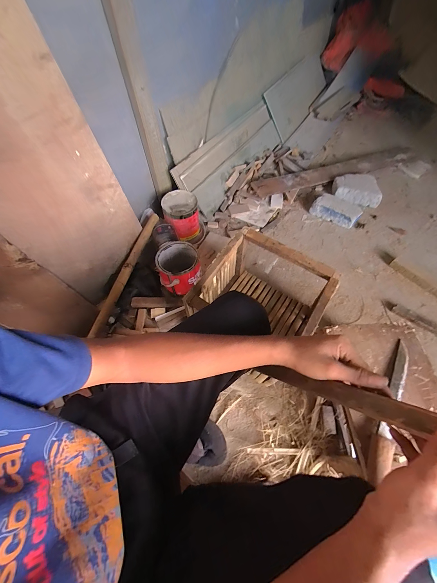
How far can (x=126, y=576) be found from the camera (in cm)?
30.6

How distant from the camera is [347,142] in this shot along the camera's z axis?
1553mm

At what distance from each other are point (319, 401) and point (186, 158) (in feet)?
3.589

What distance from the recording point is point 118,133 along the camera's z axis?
0.903 m

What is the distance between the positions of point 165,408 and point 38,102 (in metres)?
0.751

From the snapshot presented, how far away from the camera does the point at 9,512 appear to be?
0.192 metres

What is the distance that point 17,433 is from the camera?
0.224 metres

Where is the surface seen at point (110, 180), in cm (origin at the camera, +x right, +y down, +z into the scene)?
(-36.3, -37.1, 77.2)

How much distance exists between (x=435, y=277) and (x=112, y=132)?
4.497 feet

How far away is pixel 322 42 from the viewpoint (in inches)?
68.78

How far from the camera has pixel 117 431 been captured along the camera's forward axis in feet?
1.202

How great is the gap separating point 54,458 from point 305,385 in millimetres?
335

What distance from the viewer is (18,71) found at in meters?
0.498

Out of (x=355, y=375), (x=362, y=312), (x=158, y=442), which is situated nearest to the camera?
(x=355, y=375)

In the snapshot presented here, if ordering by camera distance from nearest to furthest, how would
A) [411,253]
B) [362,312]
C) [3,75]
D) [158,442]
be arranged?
1. [158,442]
2. [3,75]
3. [362,312]
4. [411,253]

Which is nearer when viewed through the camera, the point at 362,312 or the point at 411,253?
the point at 362,312

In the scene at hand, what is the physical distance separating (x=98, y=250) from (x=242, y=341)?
0.710 m

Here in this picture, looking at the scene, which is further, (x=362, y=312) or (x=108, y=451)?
(x=362, y=312)

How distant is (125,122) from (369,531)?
123.9 cm

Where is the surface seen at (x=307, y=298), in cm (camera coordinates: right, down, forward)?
(34.6, 2.7, 89.8)

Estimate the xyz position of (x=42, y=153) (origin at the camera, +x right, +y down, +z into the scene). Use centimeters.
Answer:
(-45.1, -35.3, 59.1)

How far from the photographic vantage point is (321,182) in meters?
1.234
